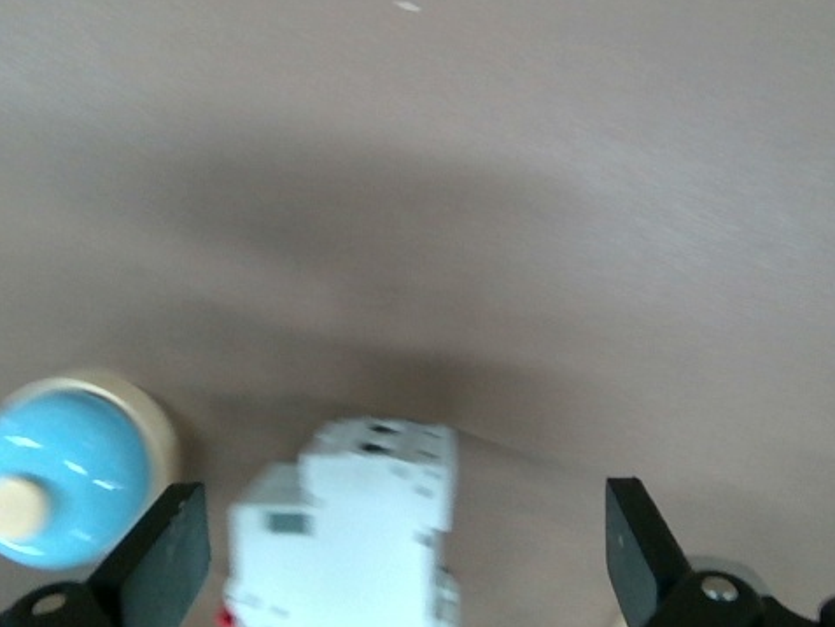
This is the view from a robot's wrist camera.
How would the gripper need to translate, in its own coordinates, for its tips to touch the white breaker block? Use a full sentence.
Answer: I can touch the white breaker block with my fingertips by moving 2.4 centimeters left, 3.2 centimeters down and 3.8 centimeters forward.
